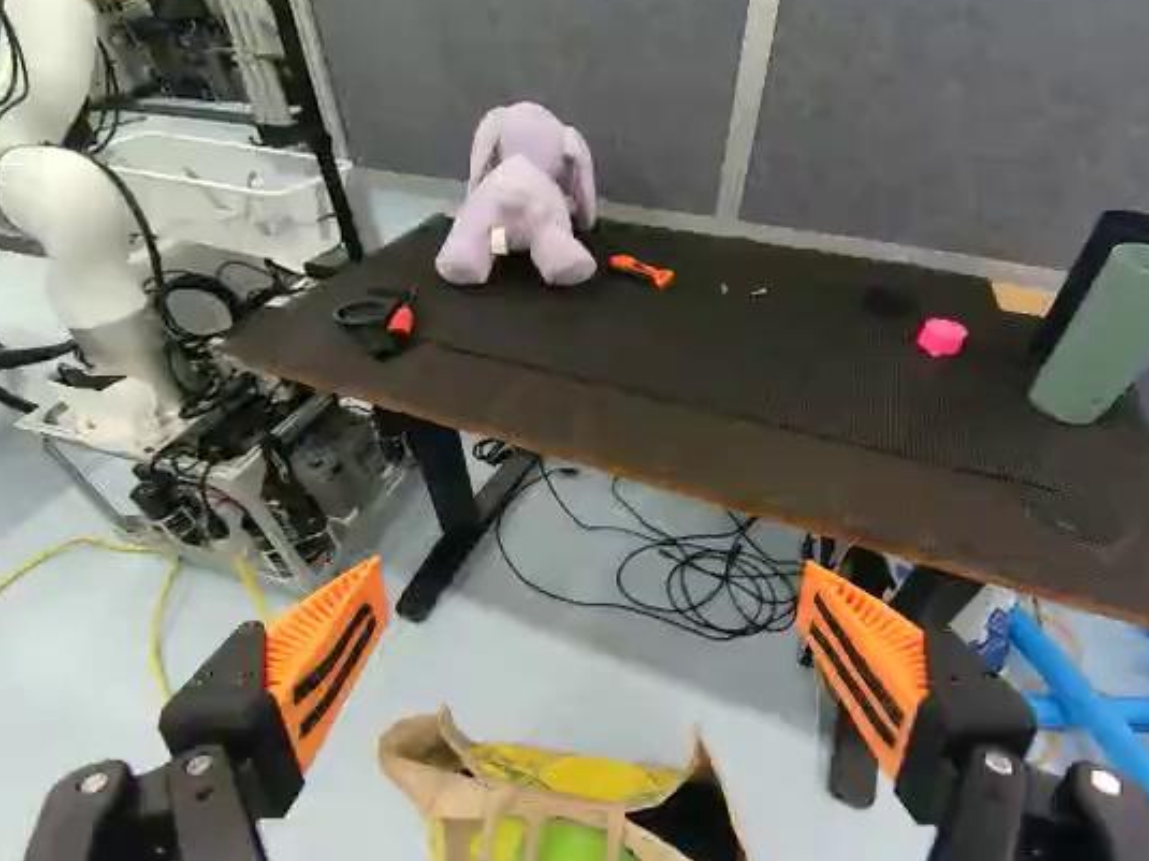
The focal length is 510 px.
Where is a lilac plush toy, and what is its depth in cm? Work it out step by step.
Location: (520, 217)
Edges: (515, 104), (515, 252)
Size in the image = 252 − 104 = 148 px
Real size ≈ 20.8 cm
Distance = focal length × real size / size in the image = 510 × 20.8 / 148 = 71.7 cm
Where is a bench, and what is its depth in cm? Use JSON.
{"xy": [746, 424], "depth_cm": 55.9}
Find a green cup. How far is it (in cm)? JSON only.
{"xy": [1128, 331], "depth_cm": 48.4}
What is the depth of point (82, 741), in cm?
92.3
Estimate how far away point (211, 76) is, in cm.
497.7
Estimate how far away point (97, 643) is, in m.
1.061
